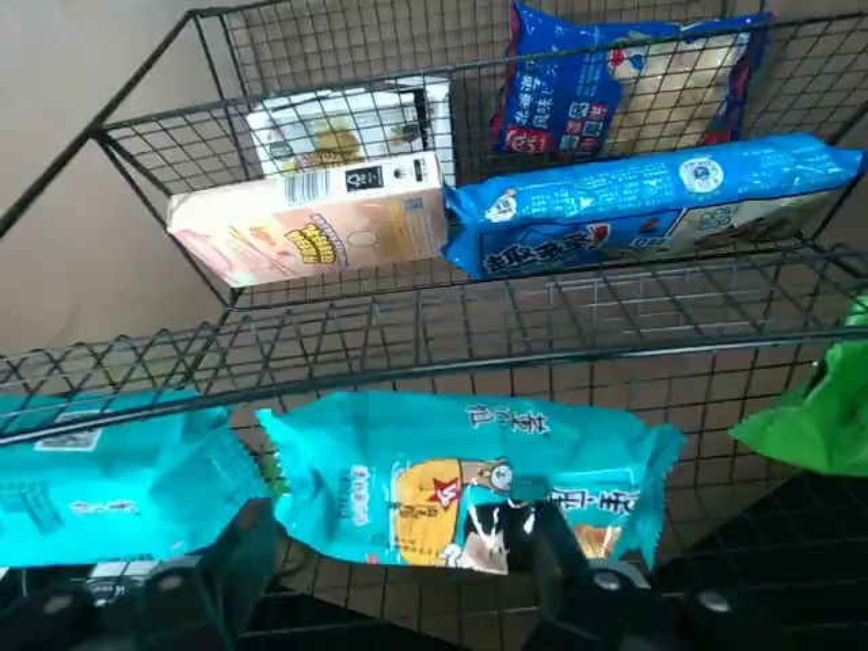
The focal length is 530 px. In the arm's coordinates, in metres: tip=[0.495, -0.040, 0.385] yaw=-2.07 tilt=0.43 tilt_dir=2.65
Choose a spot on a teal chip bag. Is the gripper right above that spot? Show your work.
Teal chip bag: at (402, 478)
Spot straight below the gripper: (407, 511)
Error right in the image ~ 0.000 m
Error up in the image ~ 0.018 m
Image right, in the arm's axes = (cos(yaw), sin(yaw)) = (cos(-2.07), sin(-2.07)) = (-0.479, -0.878)
Image up, in the arm's axes = (-sin(yaw), cos(yaw)) = (0.878, -0.479)
Move = error right * image right + error up * image up = 0.000 * (-0.479, -0.878) + 0.018 * (0.878, -0.479) = (0.016, -0.009) m
New position = tip + move = (0.495, -0.040) + (0.016, -0.009) = (0.511, -0.049) m
Distance to move = sqrt(0.016**2 + (-0.009)**2) = 0.018 m
Lined up (within 0.02 m)? 0.018 < 0.02, so yes
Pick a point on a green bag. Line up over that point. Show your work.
Green bag: at (815, 430)
Spot straight below the gripper: (407, 511)
Error right in the image ~ 0.113 m
Error up in the image ~ 0.029 m
Image right, in the arm's axes = (cos(yaw), sin(yaw)) = (cos(-2.07), sin(-2.07)) = (-0.479, -0.878)
Image up, in the arm's axes = (-sin(yaw), cos(yaw)) = (0.878, -0.479)
Move = error right * image right + error up * image up = 0.113 * (-0.479, -0.878) + 0.029 * (0.878, -0.479) = (-0.029, -0.113) m
New position = tip + move = (0.495, -0.040) + (-0.029, -0.113) = (0.466, -0.153) m
Distance to move = sqrt((-0.029)**2 + (-0.113)**2) = 0.117 m
Lined up before the move (within 0.02 m)? 0.117 >= 0.02, so no
